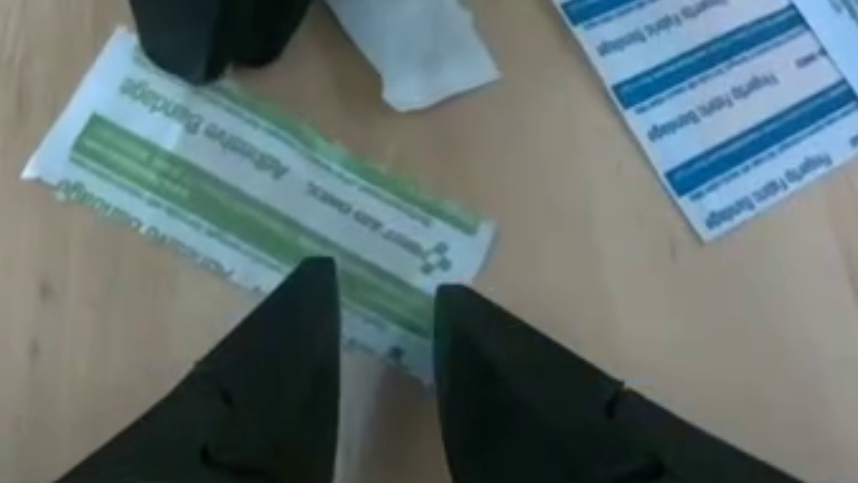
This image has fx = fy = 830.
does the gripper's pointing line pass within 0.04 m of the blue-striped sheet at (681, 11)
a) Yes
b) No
b
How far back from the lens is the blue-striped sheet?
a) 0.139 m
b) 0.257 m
a
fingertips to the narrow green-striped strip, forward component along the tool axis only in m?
0.008 m
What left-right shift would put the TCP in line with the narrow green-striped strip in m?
0.018 m to the left
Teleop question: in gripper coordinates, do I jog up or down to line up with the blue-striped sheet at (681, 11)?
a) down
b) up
b
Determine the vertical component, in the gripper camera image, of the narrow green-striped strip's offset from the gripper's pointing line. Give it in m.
0.014 m up
